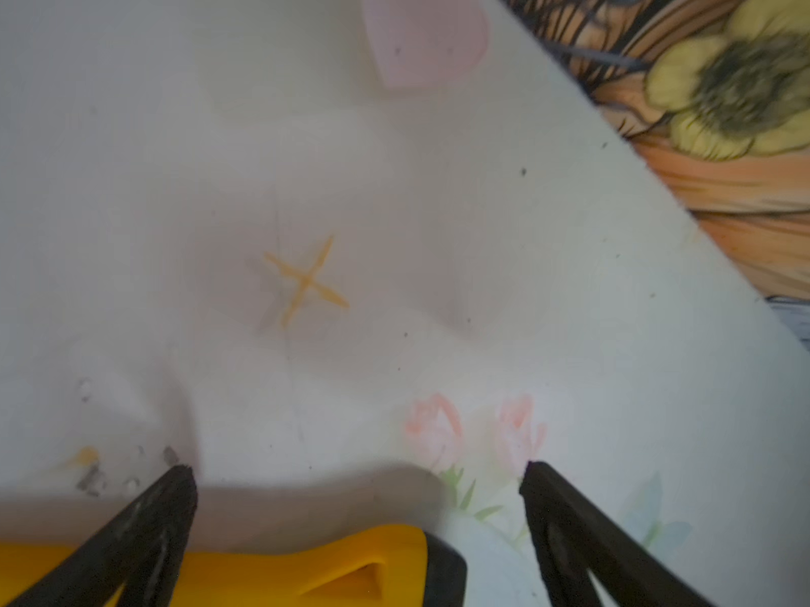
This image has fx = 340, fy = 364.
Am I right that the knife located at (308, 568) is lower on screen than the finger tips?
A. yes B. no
A. yes

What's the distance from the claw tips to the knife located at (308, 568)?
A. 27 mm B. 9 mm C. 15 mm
A. 27 mm

